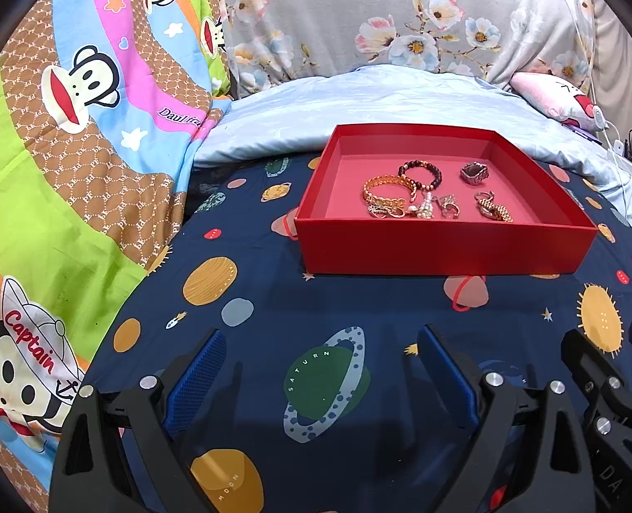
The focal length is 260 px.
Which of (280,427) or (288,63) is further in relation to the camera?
(288,63)

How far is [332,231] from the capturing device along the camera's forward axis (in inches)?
6.16

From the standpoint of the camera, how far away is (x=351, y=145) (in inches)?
13.28

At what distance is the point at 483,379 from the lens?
0.06m

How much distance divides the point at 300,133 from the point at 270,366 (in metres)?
0.33

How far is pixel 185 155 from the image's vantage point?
0.39m

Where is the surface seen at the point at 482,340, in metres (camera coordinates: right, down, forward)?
(0.102, 0.052, 0.127)

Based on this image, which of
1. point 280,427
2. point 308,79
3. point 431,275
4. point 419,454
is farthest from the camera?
point 308,79

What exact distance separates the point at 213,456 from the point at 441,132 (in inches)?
16.40

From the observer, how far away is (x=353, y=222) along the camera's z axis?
5.87 inches

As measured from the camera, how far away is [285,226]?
9.53 inches

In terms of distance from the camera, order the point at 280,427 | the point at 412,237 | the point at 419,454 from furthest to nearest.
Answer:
the point at 412,237
the point at 280,427
the point at 419,454

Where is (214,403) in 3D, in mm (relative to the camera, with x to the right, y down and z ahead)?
(-61, 87, 124)

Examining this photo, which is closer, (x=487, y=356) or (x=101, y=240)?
(x=487, y=356)

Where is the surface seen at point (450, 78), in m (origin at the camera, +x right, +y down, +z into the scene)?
(0.549, -0.731, 0.741)

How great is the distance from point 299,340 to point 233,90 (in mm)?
1086

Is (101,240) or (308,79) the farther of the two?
(308,79)

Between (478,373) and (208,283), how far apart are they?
199 millimetres

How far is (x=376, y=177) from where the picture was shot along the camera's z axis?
10.63 inches

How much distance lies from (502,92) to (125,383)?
1.34 meters

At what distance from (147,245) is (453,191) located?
392 millimetres

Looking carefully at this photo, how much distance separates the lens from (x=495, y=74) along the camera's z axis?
67.9 centimetres

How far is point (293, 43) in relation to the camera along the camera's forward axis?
0.80 metres
